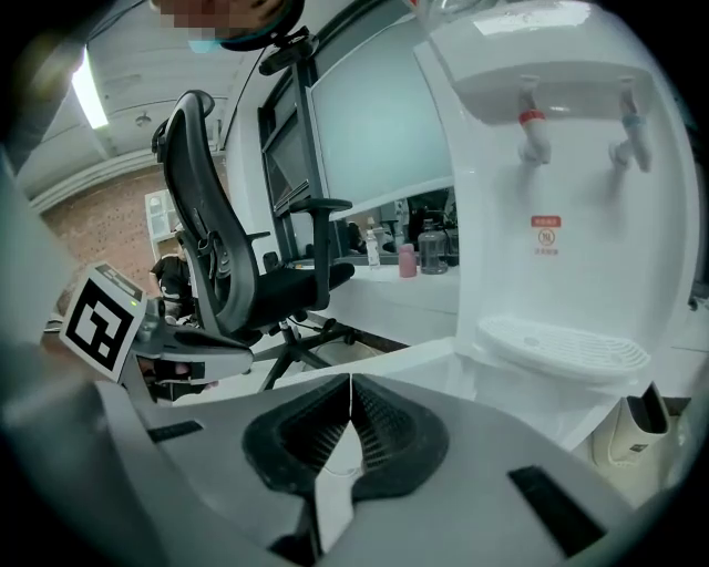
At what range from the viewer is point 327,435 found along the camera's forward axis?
7.8 centimetres

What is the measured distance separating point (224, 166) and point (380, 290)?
3189 mm

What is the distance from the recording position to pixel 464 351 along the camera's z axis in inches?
7.93

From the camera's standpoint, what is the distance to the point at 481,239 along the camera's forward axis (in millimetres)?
150

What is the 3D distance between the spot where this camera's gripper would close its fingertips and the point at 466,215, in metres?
0.190

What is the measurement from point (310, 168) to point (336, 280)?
0.984 metres

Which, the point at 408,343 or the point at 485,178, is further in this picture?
the point at 408,343

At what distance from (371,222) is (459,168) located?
1.066 m

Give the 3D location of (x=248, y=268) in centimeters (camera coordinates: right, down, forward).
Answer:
(-25.1, -4.9, 35.8)

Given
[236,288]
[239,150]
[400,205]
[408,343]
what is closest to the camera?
[236,288]

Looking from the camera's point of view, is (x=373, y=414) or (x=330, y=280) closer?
(x=373, y=414)

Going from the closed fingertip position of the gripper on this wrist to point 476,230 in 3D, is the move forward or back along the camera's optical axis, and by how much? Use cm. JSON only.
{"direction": "forward", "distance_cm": 4.4}

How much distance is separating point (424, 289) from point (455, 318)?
14.3 cm

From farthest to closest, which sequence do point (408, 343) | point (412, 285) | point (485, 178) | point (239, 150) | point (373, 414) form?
1. point (239, 150)
2. point (408, 343)
3. point (412, 285)
4. point (485, 178)
5. point (373, 414)

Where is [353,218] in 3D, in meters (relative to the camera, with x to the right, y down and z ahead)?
(-0.003, -0.543, 1.232)

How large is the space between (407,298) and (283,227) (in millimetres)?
1782

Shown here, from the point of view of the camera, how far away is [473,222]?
149 mm

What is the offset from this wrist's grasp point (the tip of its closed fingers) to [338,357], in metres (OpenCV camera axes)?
(-0.075, 0.300, 0.721)

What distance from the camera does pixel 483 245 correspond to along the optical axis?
0.151 m

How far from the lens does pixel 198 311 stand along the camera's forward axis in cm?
40.8

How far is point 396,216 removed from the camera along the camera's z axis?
1.018 m

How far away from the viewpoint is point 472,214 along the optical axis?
0.484 feet

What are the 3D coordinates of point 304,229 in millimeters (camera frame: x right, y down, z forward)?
(-548, -646, 1726)

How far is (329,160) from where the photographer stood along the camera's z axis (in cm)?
103.5

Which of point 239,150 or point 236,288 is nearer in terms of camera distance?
point 236,288

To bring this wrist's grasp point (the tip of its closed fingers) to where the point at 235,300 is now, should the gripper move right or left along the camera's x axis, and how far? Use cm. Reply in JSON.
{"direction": "left", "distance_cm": 28.8}

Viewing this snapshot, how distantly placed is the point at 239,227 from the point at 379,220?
0.940 meters
